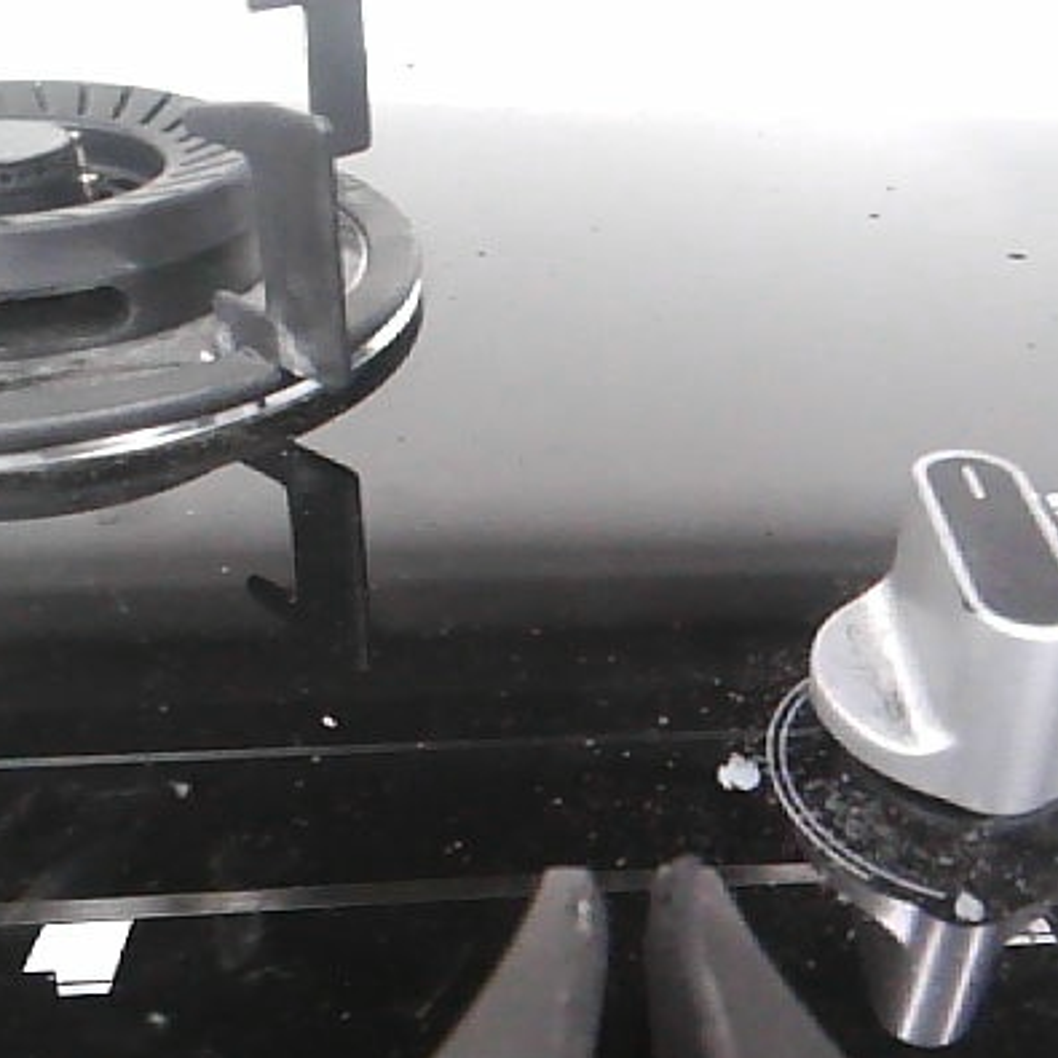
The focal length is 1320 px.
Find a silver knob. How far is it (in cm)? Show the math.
Location: (965, 681)
Edge pixels: (914, 785), (1057, 534)
Apparent span = sqrt((1057 - 914)^2 + (785 - 534)^2) = 289 px
Real span: about 3.7 cm
Depth = focal length * real span / apparent span = 1320 * 3.7 / 289 = 16.9 cm
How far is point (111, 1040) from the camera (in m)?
0.154
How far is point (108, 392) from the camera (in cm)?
26.2
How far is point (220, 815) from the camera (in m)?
0.186
